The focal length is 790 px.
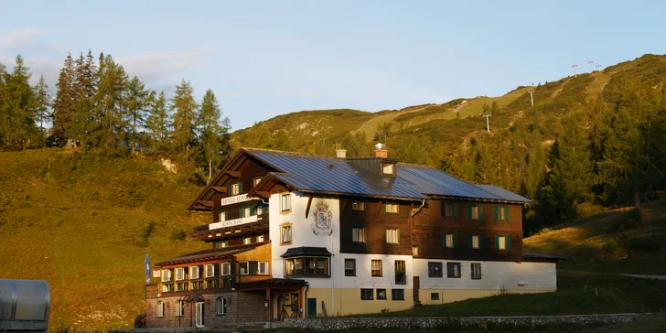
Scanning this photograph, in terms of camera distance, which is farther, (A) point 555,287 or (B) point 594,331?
(A) point 555,287

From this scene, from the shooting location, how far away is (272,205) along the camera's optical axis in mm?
59781

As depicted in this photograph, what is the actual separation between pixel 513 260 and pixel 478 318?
840 inches

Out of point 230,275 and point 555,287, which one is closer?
point 230,275

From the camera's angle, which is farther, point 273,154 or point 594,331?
point 273,154

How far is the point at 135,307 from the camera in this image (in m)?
73.0

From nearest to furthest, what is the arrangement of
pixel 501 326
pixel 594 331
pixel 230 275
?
pixel 594 331 → pixel 501 326 → pixel 230 275

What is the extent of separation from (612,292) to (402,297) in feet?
54.7

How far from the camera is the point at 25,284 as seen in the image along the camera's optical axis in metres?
42.4

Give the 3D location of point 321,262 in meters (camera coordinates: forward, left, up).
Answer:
(57.22, 0.83, -6.92)

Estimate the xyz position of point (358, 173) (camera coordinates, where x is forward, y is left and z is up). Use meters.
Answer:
(64.94, -2.07, -0.56)

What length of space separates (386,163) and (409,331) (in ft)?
74.5

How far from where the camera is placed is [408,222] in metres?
62.8

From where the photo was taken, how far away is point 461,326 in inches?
1864

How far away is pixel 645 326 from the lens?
35250mm

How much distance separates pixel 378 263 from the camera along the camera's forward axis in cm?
6050

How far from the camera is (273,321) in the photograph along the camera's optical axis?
52.2m

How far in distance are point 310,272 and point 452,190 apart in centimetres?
1704

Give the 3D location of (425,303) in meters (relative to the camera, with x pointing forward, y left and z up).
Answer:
(62.53, -7.35, -10.82)

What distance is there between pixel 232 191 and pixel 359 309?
16330 millimetres

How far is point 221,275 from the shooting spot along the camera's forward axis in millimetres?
57375

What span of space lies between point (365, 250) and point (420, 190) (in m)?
8.14

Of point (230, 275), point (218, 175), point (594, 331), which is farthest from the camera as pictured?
point (218, 175)
